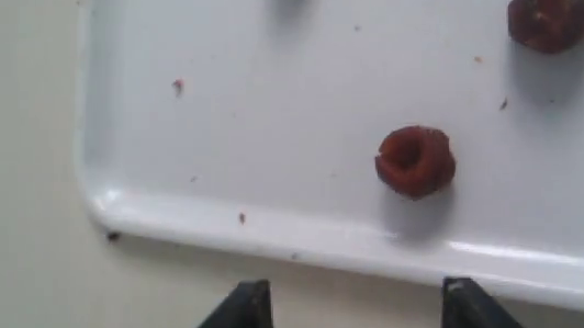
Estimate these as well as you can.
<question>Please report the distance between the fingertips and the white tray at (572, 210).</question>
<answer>4.3in.</answer>
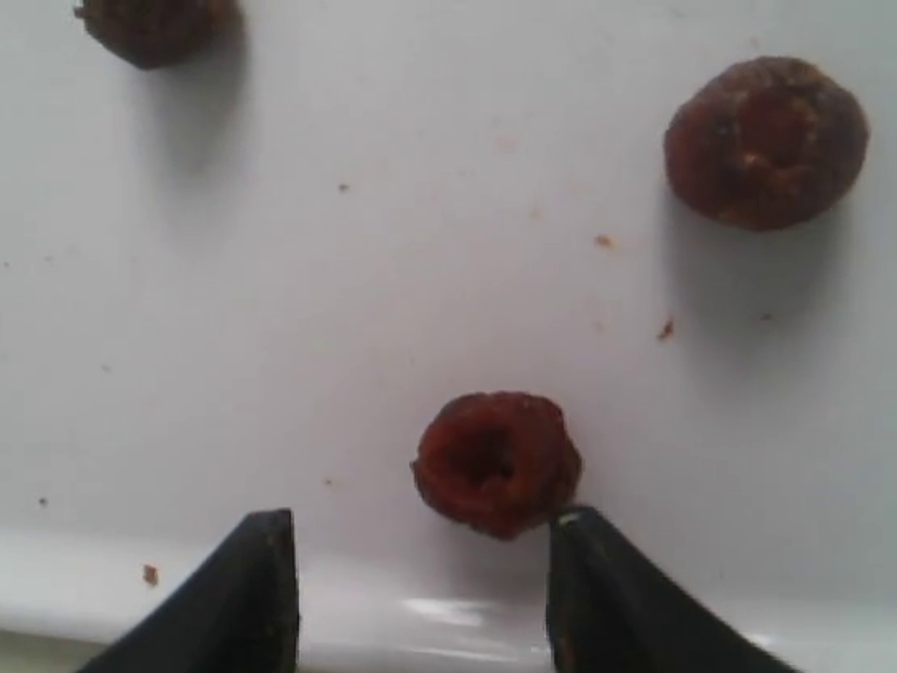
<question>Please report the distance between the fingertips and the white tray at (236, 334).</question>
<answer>2.7in.</answer>
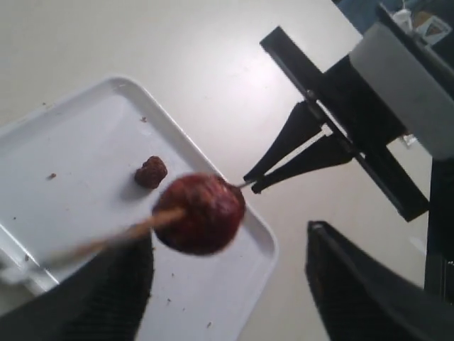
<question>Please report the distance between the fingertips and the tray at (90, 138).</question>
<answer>9.5in.</answer>
